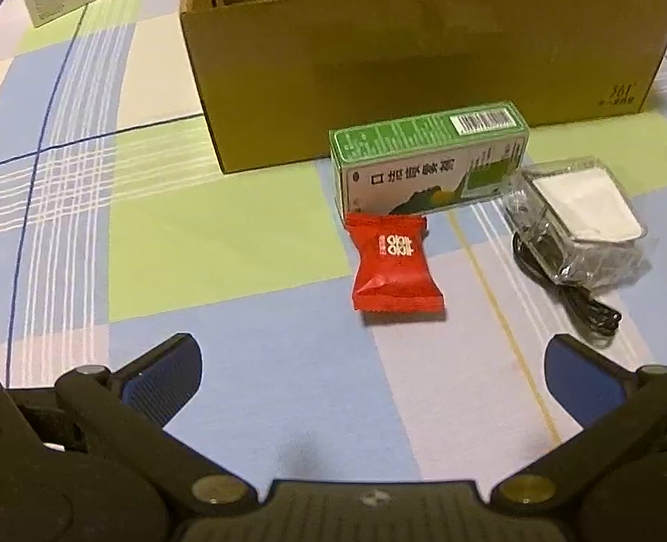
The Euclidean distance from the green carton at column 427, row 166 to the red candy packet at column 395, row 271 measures 6.5 centimetres.
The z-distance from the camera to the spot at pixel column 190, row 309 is 29.5 centimetres.
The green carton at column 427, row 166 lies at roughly 28.9 centimetres from the camera.
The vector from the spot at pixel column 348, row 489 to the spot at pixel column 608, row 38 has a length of 34.7 centimetres.
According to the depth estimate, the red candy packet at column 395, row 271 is 27.1 centimetres from the camera.
